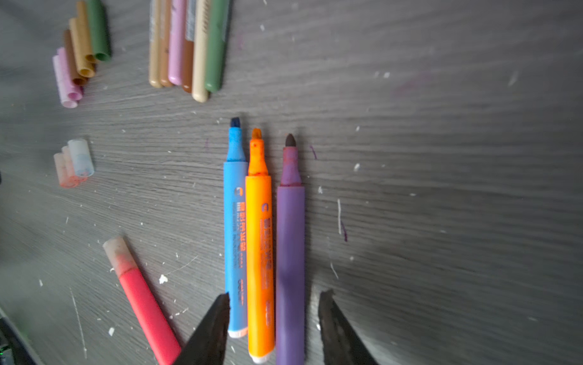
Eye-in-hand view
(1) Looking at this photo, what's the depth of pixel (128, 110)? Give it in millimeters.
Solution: Roughly 185 millimeters
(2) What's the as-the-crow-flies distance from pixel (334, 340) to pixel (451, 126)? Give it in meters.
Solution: Roughly 0.093 meters
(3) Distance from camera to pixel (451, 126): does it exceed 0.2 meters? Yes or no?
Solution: No
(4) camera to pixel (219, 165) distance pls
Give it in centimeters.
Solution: Roughly 14.4 centimeters
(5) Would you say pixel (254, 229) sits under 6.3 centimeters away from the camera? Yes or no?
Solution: No
